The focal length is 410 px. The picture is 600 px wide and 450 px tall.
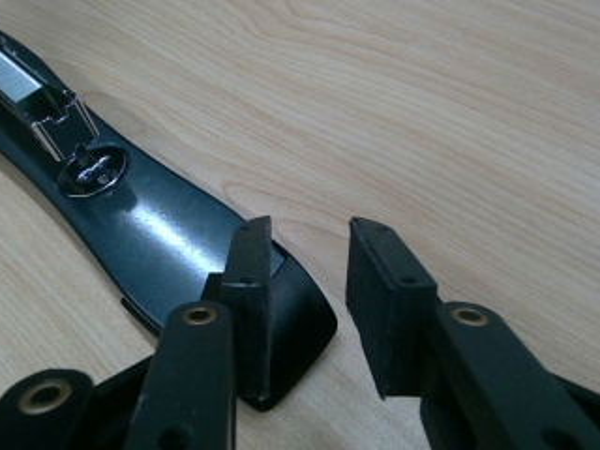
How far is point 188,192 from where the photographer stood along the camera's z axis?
15.4cm

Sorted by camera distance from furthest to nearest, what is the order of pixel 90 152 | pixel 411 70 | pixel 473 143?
pixel 411 70 → pixel 473 143 → pixel 90 152

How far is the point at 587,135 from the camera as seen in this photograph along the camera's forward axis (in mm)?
191

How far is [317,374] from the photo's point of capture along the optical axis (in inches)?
5.27

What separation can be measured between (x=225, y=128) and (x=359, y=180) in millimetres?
68

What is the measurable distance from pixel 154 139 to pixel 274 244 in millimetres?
89

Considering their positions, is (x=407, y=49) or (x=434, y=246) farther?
(x=407, y=49)

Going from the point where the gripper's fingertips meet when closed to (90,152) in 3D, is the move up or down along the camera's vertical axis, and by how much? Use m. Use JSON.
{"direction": "up", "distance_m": 0.035}

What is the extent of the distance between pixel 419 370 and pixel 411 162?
0.122m

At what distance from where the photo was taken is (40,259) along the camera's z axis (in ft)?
0.505

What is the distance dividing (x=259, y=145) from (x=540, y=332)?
13.2cm

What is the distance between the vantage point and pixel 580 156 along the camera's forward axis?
0.606 ft

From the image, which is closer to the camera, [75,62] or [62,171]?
[62,171]

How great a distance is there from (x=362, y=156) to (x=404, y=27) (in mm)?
101

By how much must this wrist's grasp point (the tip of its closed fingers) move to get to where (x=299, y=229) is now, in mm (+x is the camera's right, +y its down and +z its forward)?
(-3, -5, 50)

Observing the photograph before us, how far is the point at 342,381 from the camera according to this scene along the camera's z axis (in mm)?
133

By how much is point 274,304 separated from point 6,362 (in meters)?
0.095

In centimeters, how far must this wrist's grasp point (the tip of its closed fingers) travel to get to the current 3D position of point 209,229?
4.8

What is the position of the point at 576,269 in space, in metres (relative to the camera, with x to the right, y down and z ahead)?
(0.102, 0.016, 0.156)

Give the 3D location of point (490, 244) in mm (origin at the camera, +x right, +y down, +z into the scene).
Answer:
(73, 8, 161)

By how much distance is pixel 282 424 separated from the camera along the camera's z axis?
12.6 cm

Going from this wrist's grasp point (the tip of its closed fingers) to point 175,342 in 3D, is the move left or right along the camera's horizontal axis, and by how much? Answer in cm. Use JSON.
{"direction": "left", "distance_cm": 2.2}

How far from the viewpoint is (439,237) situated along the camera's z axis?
0.162 m

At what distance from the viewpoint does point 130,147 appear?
6.46 inches

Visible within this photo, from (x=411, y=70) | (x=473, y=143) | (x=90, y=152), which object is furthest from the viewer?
(x=411, y=70)

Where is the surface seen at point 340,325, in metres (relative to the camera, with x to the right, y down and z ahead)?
(0.014, 0.035, 0.143)

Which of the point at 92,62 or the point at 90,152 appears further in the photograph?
the point at 92,62
